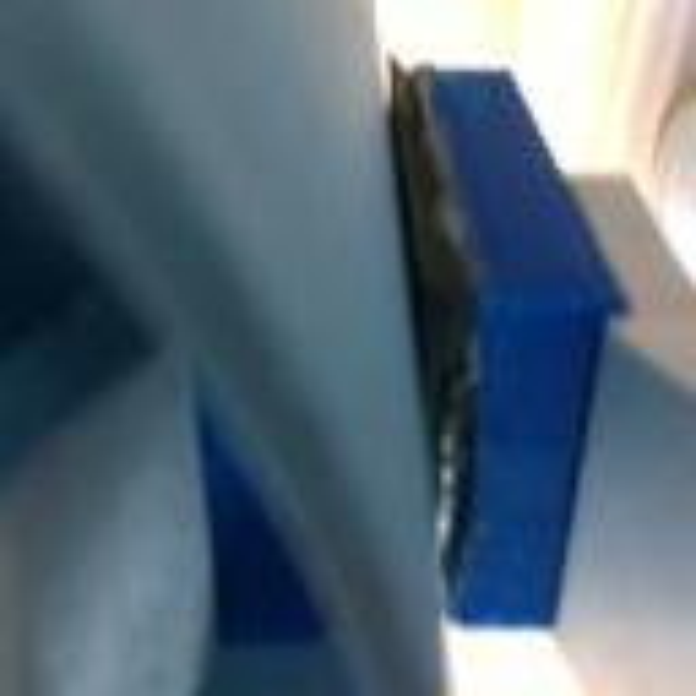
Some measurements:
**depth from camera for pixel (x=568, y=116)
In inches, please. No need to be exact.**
Approximately 22in.

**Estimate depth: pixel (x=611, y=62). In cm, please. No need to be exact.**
About 55cm.

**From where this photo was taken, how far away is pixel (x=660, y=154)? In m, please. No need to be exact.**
Maybe 0.57m.

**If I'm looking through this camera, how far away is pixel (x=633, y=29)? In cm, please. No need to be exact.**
That's 54cm.

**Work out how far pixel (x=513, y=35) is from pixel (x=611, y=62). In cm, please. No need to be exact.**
Somewhere around 8cm.

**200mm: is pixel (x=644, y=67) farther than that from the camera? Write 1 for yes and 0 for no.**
1

